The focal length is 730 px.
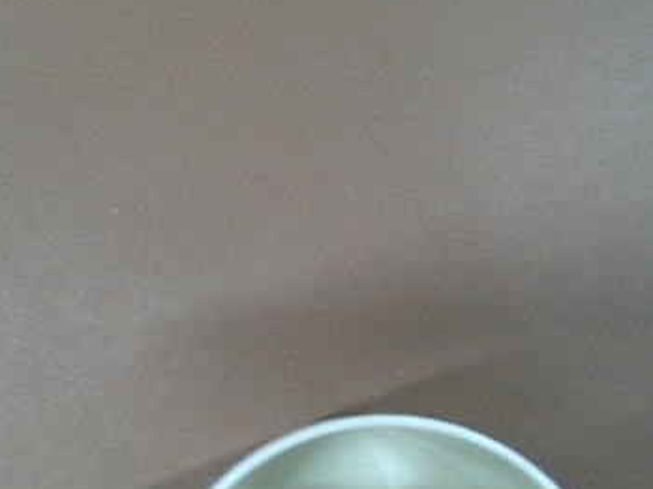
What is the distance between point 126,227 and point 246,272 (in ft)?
0.12

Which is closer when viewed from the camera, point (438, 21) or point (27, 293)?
point (27, 293)

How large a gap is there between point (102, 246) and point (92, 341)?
0.086 ft

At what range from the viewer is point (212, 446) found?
0.625 ft

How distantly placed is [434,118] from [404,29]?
27 mm

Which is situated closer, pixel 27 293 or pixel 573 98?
pixel 27 293

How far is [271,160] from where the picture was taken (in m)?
0.20

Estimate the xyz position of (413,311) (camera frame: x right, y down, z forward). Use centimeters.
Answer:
(2.3, 1.9, 20.0)

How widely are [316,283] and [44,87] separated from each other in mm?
93

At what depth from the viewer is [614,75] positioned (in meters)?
0.21

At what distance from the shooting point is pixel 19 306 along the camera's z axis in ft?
0.63

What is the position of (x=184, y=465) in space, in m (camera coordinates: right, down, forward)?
(-0.038, 0.060, 0.189)

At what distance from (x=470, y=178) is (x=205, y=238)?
7.5cm

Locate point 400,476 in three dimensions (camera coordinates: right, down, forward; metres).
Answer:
(0.018, 0.058, 0.179)

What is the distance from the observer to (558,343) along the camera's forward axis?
0.20 meters

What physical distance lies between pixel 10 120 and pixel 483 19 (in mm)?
135

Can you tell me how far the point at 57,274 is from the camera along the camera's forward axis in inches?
7.61

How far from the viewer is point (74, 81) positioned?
20.1cm

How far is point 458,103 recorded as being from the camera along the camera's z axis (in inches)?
8.26

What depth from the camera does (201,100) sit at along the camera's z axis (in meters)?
0.20
